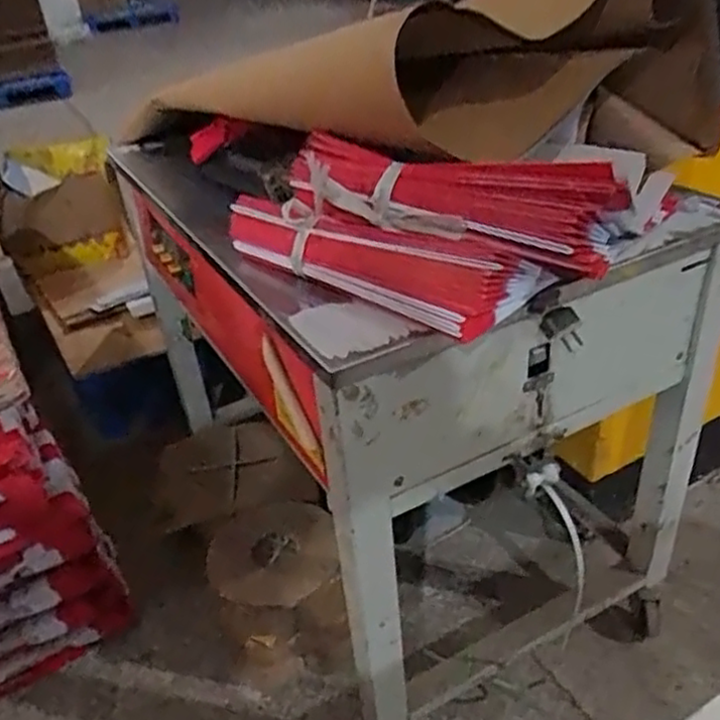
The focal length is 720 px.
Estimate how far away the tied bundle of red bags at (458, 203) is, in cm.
74.1
